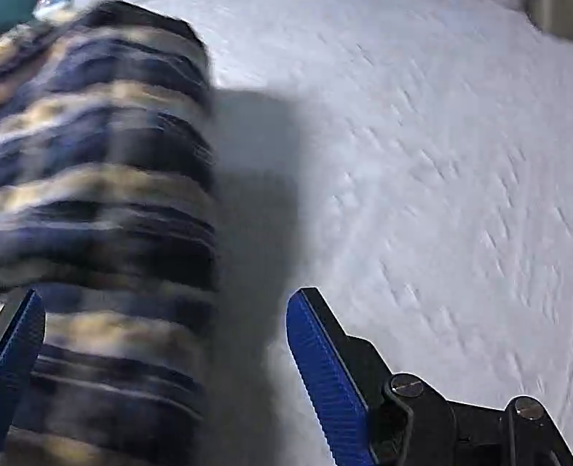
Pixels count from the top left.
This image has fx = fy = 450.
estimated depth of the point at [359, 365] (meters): 0.09
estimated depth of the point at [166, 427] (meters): 0.12
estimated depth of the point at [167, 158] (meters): 0.17
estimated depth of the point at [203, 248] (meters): 0.17
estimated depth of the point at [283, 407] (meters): 0.15
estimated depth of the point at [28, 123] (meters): 0.18
